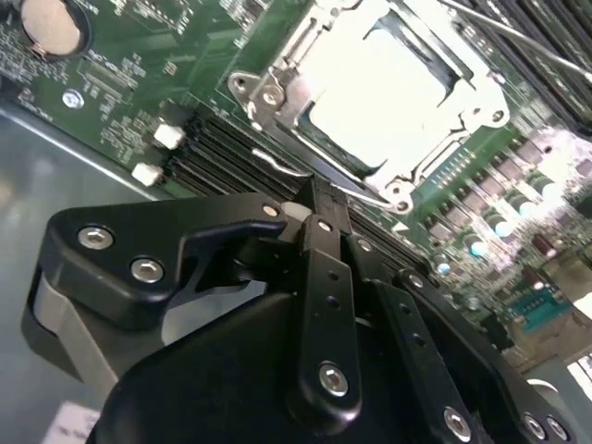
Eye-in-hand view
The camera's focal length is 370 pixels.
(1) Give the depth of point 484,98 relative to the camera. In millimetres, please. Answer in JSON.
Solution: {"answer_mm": 151}
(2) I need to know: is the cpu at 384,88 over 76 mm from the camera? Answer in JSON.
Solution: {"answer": true}
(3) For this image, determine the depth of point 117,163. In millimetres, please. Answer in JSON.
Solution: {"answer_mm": 168}
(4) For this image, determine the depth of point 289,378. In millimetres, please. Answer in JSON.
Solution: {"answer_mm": 66}
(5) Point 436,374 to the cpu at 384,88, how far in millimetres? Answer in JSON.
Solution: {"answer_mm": 107}
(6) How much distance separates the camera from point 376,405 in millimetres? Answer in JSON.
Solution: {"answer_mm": 71}
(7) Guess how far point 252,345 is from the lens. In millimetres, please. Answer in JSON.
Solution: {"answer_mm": 73}
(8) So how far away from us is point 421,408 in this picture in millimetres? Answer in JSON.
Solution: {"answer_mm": 67}
